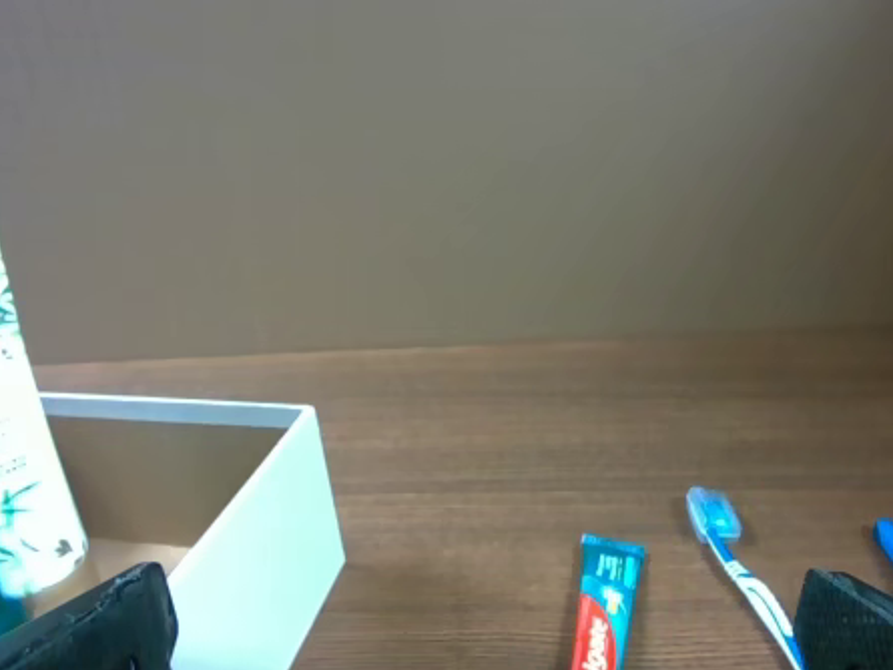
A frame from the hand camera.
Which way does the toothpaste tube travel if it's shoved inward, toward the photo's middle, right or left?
Left.

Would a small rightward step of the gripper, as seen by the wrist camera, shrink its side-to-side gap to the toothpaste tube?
Yes.

